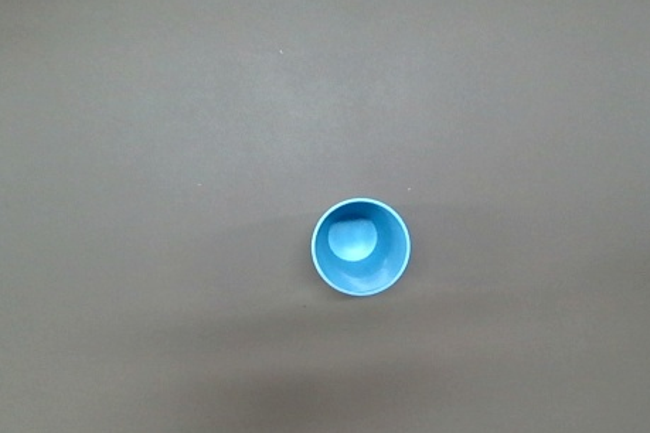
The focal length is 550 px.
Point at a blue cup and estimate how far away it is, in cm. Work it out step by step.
Location: (361, 239)
Opposite edges: (361, 198), (361, 296)
Span in pixels = 296 - 198 = 98 px
True span ~ 8.6 cm
Depth = focal length * true span / span in pixels = 550 * 8.6 / 98 = 48.3 cm
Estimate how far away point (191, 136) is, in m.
0.512
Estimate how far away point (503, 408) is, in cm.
57.0
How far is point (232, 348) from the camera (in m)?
0.548
